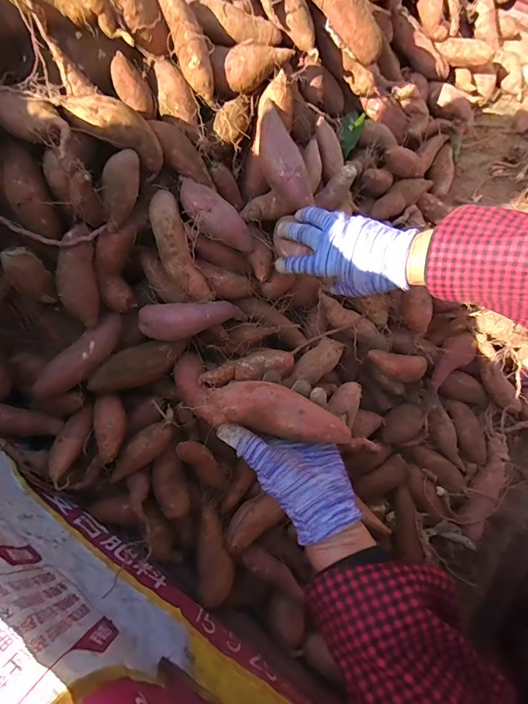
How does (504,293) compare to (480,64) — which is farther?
(480,64)

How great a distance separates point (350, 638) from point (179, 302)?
37.0 cm

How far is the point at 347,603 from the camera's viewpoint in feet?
0.909

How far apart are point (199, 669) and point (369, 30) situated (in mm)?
740

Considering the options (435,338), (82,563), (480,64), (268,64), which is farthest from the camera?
(480,64)

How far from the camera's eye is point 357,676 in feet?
0.868

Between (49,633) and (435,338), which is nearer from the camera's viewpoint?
(49,633)

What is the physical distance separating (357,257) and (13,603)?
1.328 feet

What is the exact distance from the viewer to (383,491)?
0.505m

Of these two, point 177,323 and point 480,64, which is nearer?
point 177,323

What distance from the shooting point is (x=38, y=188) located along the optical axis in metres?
0.397

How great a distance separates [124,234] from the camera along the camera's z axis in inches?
17.06

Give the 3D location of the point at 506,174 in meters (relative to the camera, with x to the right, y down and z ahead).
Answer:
(0.458, -0.336, 0.708)

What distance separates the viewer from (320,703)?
430 mm

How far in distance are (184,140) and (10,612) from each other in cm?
46.1

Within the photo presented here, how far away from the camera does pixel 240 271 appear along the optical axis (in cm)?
50.4

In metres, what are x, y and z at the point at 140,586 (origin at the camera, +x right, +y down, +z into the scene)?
(-0.130, 0.245, 0.391)

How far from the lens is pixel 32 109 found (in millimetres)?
352

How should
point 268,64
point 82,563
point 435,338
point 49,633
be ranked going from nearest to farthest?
point 49,633
point 82,563
point 268,64
point 435,338

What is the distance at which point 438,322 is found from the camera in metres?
0.579

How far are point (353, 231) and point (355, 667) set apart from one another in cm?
38.7

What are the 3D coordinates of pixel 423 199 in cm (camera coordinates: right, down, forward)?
(27.4, -26.2, 64.2)

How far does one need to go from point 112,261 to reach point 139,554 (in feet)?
1.139
